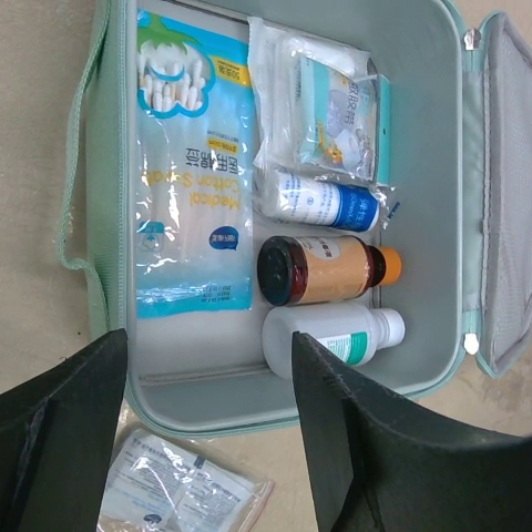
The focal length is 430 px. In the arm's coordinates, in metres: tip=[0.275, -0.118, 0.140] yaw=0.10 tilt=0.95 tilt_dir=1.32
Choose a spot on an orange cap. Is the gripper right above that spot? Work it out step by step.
Orange cap: at (394, 263)
Where the gripper would land: (131, 316)
Error right in the picture ≈ 0.179 m
Error up in the picture ≈ 0.033 m
Picture right, in the arm's axes = (cos(yaw), sin(yaw)) = (cos(0.10), sin(0.10)) = (0.995, 0.100)
Picture up, in the arm's axes = (-sin(yaw), cos(yaw)) = (-0.100, 0.995)
Move = error right × picture right + error up × picture up = 0.179 × (0.995, 0.100) + 0.033 × (-0.100, 0.995) = (0.175, 0.051) m
New position = tip + move = (0.275, -0.118) + (0.175, 0.051) = (0.450, -0.067) m
Length of the move = √(0.175² + 0.051²) = 0.182 m
Lined up (within 0.02 m)? 0.182 ≥ 0.02, so no
